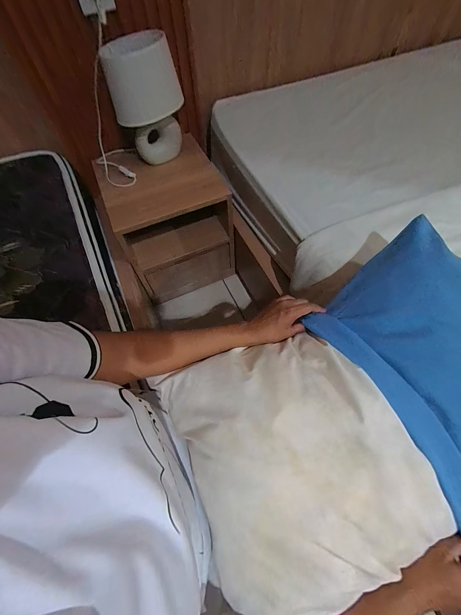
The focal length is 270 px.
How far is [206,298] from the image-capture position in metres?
1.221

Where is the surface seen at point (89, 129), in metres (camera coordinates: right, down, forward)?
(-0.495, -0.624, 0.934)

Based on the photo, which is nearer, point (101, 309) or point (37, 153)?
point (101, 309)

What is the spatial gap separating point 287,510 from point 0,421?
29.5 centimetres

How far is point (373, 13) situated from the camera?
1.030m

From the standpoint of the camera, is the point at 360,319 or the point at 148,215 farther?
the point at 148,215

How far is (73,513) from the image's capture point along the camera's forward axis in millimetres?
195

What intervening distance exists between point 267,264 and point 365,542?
3.065 feet

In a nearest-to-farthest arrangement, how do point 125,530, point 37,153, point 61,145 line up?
point 125,530 < point 37,153 < point 61,145

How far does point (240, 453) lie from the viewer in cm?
33.3

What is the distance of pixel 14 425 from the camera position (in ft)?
0.601

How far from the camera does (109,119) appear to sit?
34.29 inches

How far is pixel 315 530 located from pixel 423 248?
456 millimetres

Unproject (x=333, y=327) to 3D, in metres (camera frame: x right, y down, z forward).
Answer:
(0.177, 0.035, 0.460)

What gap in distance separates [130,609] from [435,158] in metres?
1.290

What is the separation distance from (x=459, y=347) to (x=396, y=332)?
3.23 inches

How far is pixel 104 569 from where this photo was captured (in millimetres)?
186

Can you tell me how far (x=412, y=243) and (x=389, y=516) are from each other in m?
0.419

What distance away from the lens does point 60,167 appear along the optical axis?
87.1cm

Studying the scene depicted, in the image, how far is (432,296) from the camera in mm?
424

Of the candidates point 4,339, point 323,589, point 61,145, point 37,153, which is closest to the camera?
point 4,339

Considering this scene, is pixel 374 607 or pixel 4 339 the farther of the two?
pixel 374 607

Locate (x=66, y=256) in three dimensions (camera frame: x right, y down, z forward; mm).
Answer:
(-454, -141, 736)
